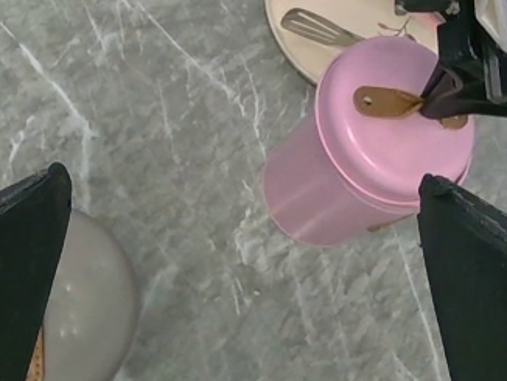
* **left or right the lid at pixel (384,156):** Right
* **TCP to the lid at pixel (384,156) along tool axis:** 0.133 m
